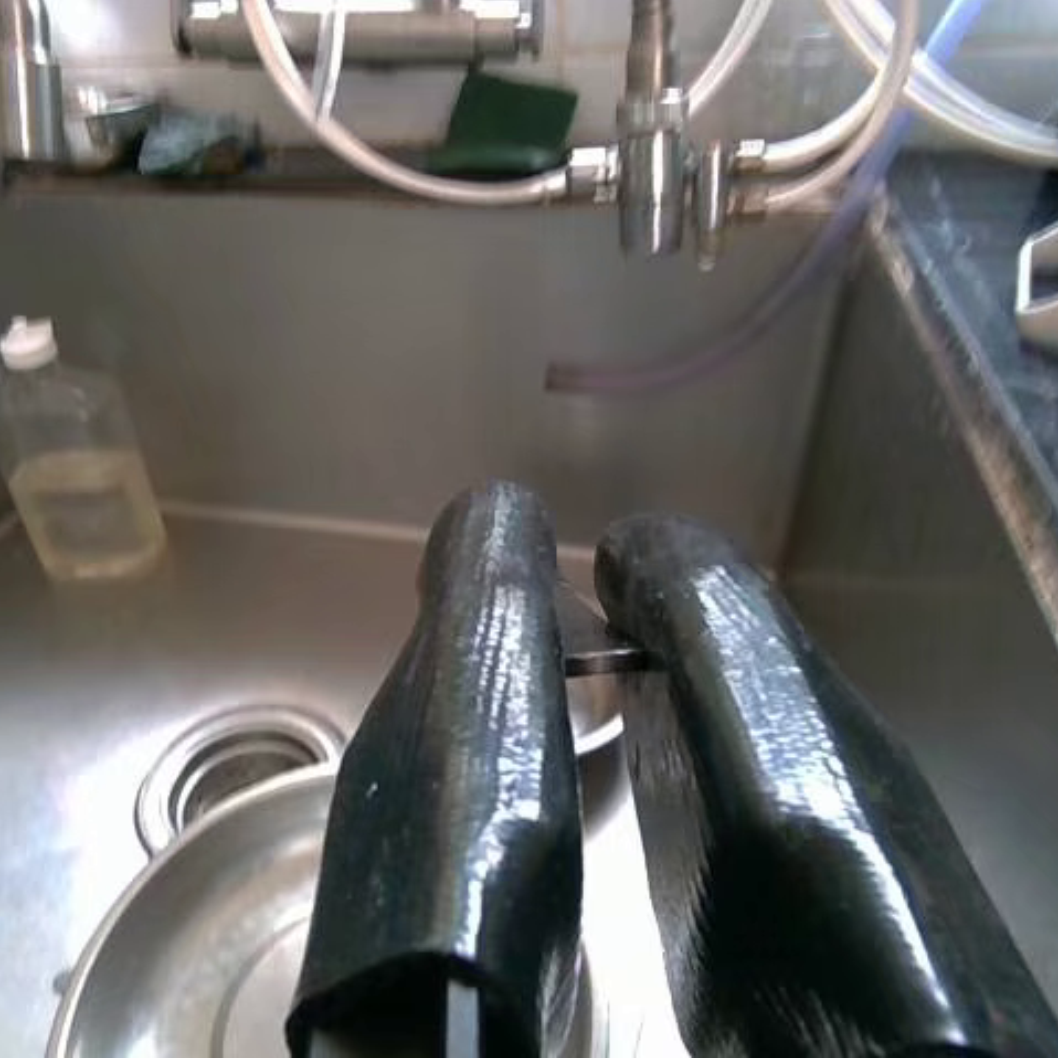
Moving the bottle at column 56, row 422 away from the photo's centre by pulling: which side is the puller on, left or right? left
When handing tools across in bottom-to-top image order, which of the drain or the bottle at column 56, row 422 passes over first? the drain
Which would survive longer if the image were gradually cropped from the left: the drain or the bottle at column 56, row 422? the drain
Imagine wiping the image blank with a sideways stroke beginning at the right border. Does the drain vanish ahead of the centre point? no
